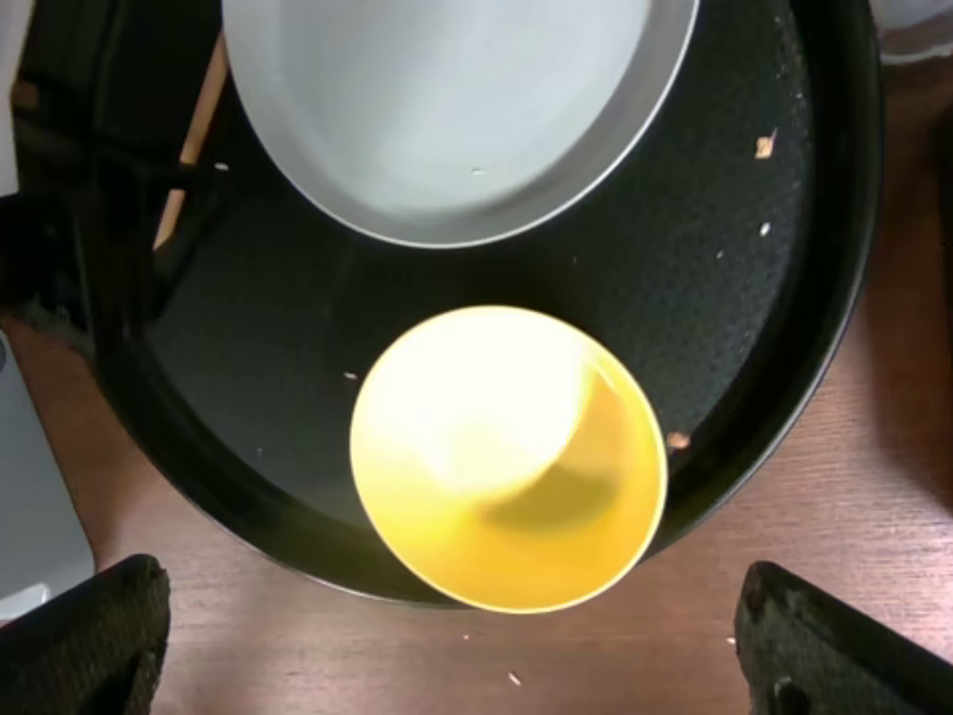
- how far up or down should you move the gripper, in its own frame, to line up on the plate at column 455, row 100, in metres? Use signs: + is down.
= -0.057
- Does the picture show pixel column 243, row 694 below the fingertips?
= yes
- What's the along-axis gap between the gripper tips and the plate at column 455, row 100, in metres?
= 0.210
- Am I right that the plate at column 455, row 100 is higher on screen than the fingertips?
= yes
